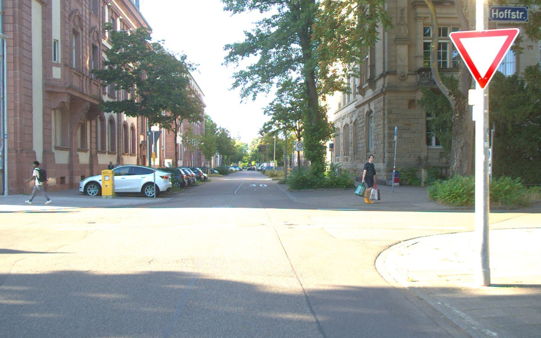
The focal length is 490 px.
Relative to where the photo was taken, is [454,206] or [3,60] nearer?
[454,206]

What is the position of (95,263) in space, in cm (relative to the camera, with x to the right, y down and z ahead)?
(-284, 146, 792)

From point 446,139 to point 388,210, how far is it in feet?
33.1

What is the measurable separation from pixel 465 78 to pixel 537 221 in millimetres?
8566

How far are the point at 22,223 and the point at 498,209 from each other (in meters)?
15.6

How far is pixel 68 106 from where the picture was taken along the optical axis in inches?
1182

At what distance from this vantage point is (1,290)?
6255 millimetres

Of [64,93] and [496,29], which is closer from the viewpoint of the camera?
[496,29]

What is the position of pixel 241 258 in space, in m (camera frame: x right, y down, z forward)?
(-0.49, 1.43, 8.10)

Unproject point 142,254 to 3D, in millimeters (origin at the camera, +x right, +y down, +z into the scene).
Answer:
(-2229, 1424, 8513)

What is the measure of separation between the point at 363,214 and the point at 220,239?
6397 millimetres

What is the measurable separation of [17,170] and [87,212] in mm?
9037

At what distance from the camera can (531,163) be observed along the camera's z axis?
78.0 ft

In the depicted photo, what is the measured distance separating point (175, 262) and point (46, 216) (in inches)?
382

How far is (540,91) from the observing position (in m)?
22.5

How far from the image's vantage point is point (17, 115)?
2377 cm

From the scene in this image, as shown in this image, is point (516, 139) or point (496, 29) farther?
point (516, 139)

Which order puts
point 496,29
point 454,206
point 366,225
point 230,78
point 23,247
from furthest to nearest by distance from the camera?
point 230,78, point 454,206, point 366,225, point 23,247, point 496,29

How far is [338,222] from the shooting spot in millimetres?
13308

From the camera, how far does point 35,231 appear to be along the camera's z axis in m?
11.9

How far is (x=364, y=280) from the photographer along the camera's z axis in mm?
6667

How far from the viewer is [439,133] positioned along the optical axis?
2563 centimetres

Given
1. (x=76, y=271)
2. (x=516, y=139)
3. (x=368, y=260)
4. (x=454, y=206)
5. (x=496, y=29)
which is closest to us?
(x=496, y=29)
